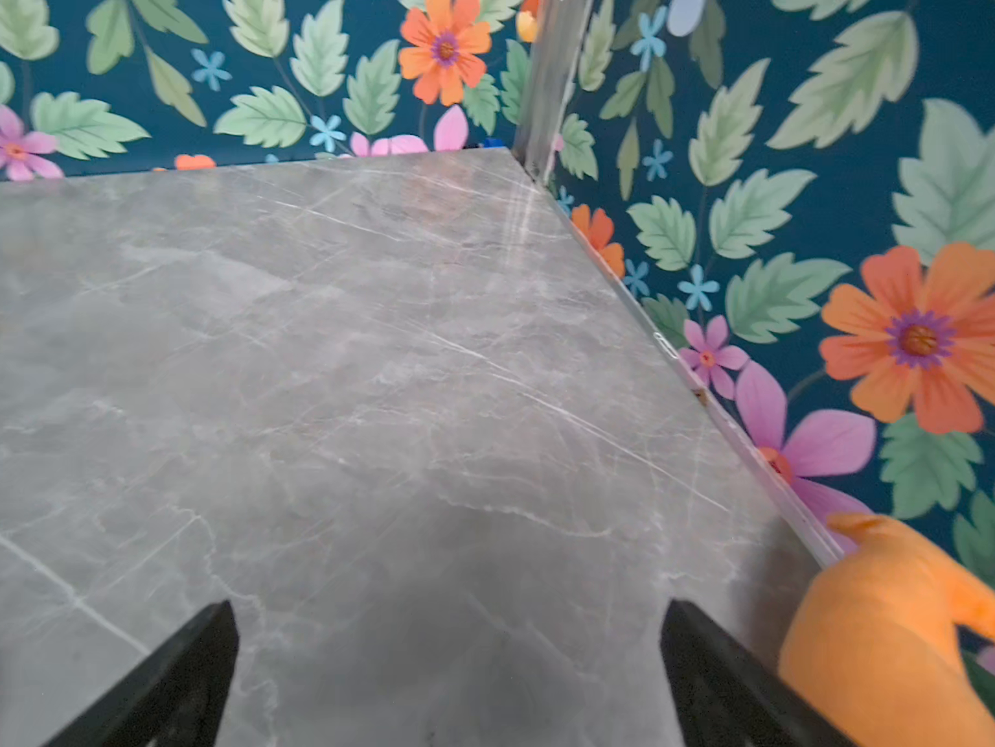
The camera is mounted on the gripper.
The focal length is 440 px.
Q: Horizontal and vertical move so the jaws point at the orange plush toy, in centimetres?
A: Right: 14.1 cm, then down: 5.4 cm.
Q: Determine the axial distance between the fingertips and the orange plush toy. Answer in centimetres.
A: 2.7 cm.
